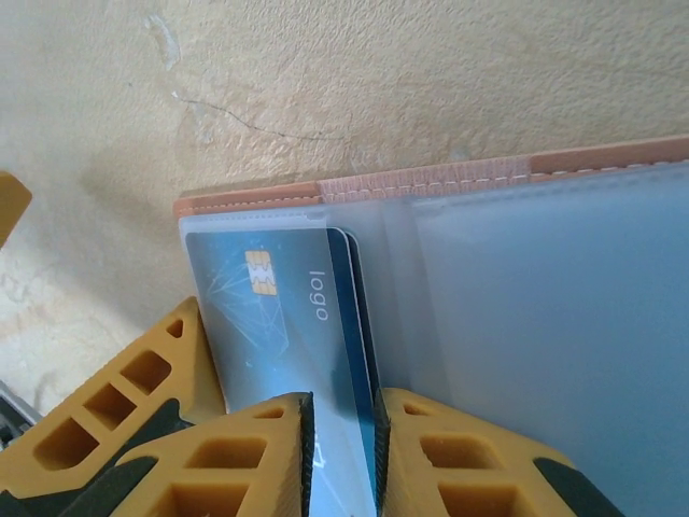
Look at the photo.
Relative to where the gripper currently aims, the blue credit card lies 16 mm left and 21 mm up.
